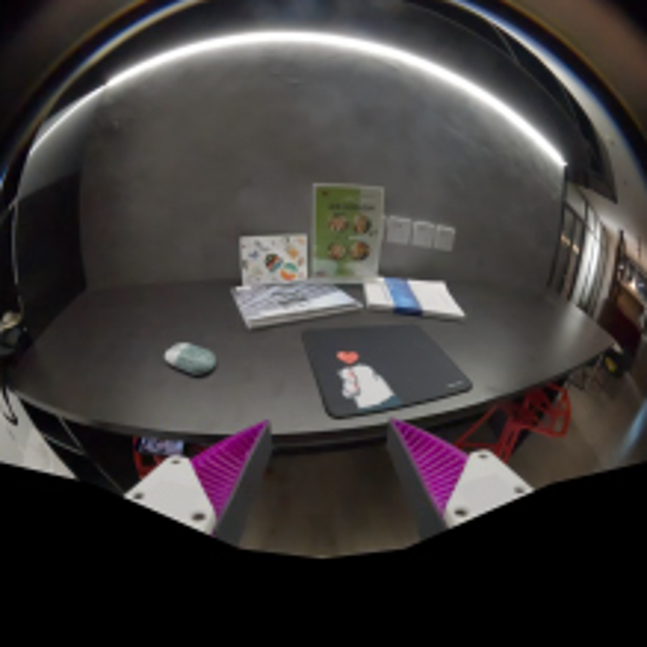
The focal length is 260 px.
- what depth is the small picture card at x=273, y=258 at
(Unit: cm)
- 76.6 centimeters
- i need the depth for the upright green-and-white card
(Unit: cm)
- 73.1 centimeters
